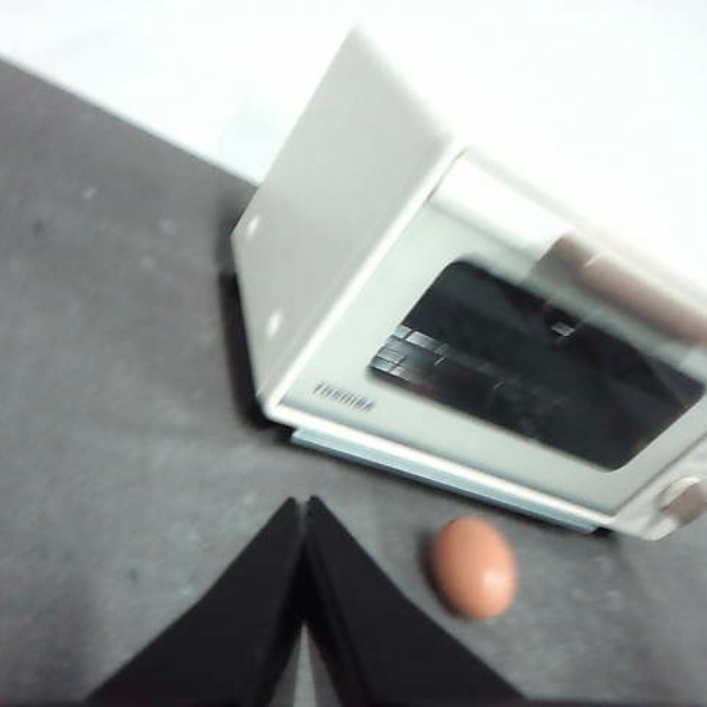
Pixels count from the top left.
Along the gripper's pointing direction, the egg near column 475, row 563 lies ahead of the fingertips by 8.1 in.
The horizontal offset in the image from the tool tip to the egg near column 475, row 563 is 3.7 in right.
